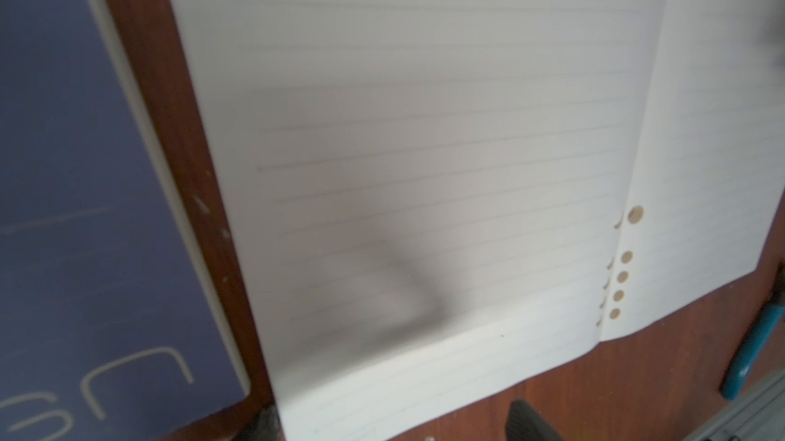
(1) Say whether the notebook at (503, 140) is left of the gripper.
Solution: Nope
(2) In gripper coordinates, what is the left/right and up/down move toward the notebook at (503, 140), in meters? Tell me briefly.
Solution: Move 0.034 m right and 0.069 m up.
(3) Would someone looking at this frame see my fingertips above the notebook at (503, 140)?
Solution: Nope.
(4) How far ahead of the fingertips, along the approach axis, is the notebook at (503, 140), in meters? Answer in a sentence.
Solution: The along-axis distance from the fingertips to the notebook at (503, 140) works out to 0.039 m.
